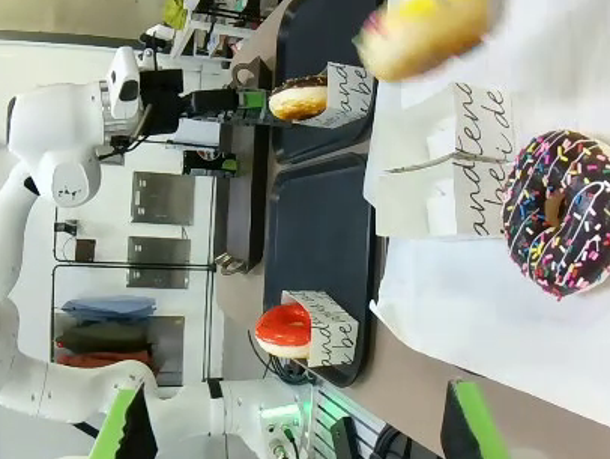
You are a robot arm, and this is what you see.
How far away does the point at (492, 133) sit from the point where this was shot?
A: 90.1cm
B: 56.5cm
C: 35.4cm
C: 35.4cm
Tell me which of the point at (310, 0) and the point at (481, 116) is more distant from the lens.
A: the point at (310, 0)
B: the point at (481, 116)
A: the point at (310, 0)
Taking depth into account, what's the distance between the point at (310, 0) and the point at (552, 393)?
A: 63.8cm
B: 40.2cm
A: 63.8cm
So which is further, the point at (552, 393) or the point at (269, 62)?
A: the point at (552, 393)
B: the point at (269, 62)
B: the point at (269, 62)
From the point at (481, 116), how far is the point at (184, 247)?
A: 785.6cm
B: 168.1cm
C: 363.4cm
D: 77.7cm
C: 363.4cm
